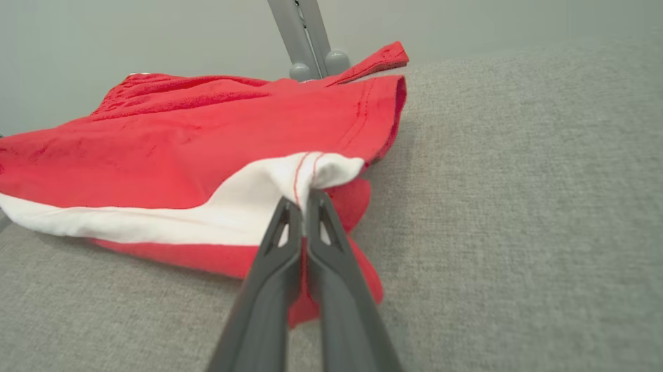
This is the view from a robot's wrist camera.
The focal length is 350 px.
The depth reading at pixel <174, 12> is 54.9 centimeters.
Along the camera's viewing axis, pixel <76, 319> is 15.0 centimeters out.
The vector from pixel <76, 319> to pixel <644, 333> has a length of 21.4 centimeters.
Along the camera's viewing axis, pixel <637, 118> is 16.1 centimeters out.
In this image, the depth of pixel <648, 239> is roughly 12.3 centimeters.
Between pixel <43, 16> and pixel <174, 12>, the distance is 29.7 centimeters.
